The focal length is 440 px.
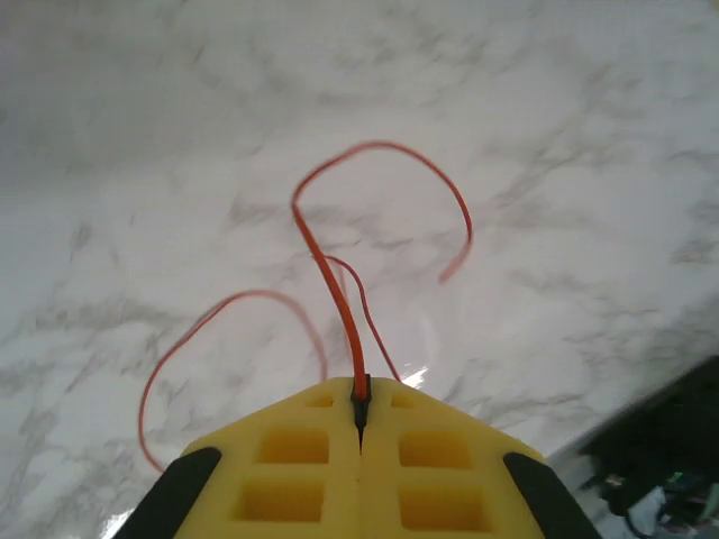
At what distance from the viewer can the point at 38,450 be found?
230 millimetres

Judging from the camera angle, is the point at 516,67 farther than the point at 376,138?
Yes

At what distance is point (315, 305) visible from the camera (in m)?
0.287

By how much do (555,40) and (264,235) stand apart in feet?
0.974

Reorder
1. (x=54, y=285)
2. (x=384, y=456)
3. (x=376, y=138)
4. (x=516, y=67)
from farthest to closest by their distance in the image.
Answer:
(x=516, y=67) > (x=376, y=138) > (x=54, y=285) > (x=384, y=456)

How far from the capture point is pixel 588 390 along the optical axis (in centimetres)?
37.4

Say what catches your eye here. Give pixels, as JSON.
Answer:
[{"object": "red cable", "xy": [326, 270]}]

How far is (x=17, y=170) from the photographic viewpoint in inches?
8.97

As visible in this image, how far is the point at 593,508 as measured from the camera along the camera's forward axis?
0.376 metres

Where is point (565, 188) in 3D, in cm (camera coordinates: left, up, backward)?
(-17.5, 6.8, -36.7)

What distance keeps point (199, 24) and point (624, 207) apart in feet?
1.223

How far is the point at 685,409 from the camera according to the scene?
38.3 cm

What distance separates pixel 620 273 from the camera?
390mm

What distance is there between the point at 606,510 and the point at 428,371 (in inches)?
8.94

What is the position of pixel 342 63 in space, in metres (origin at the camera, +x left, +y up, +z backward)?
(0.010, 0.139, -0.295)

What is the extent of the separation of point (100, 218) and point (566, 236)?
1.125ft

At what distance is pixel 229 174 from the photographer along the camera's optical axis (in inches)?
10.54

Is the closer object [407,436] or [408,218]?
[407,436]
